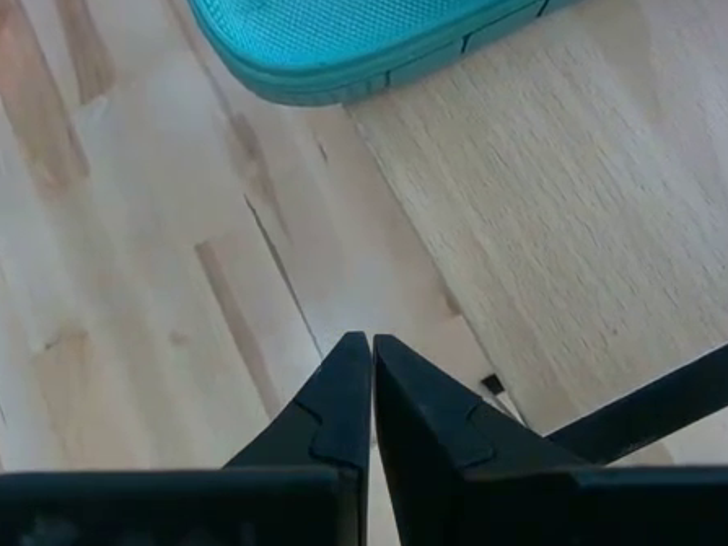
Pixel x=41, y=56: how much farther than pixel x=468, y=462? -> around 295 millimetres
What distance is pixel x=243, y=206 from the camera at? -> around 327 millimetres
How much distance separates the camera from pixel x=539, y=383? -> around 156 millimetres
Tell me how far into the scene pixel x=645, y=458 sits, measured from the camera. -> around 290 millimetres
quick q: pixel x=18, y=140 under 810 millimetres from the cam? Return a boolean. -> true
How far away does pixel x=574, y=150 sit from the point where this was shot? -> around 162 millimetres
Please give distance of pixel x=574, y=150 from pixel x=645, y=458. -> around 206 millimetres
